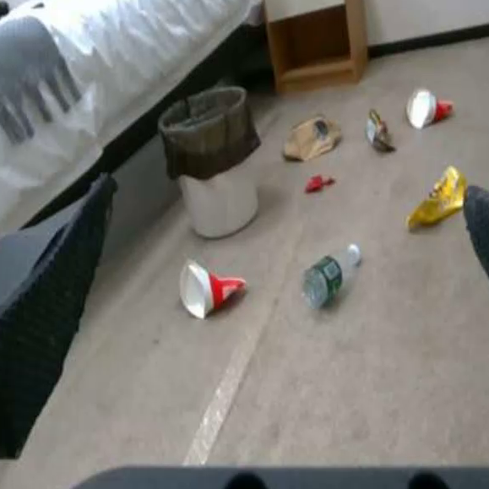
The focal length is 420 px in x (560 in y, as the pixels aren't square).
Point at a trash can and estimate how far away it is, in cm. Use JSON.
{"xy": [209, 133], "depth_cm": 102.7}
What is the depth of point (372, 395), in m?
0.657
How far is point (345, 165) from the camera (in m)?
1.288
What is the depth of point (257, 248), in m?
1.065
